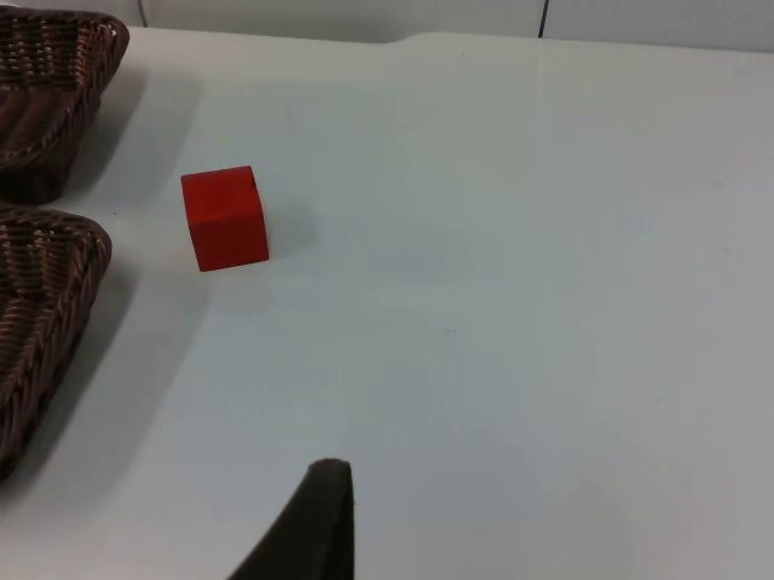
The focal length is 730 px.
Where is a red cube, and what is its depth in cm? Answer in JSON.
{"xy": [224, 216], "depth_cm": 48.7}
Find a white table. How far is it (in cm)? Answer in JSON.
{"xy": [508, 265], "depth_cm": 52.5}
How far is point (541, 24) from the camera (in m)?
0.716
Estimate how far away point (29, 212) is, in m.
0.462
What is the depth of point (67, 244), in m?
0.456
